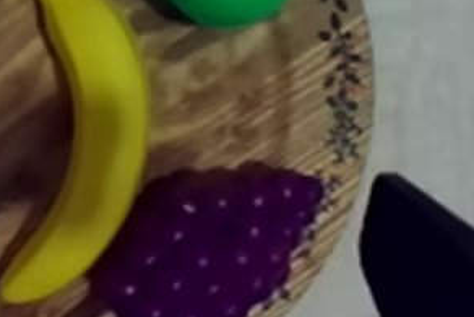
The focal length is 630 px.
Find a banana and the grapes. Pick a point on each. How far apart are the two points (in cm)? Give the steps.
Banana: at (90, 140), depth: about 27.4 cm
Grapes: at (211, 254), depth: about 27.4 cm
Offset in the image plane: about 7.4 cm
Depth offset = 27.4 - 27.4 = 0.0 cm
Distance = sqrt(offset in the image plane^2 + depth offset^2) = sqrt(7.4^2 + 0.0^2) = 7.4 cm
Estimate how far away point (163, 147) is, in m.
0.316
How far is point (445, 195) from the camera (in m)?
0.375
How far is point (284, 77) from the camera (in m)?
0.331
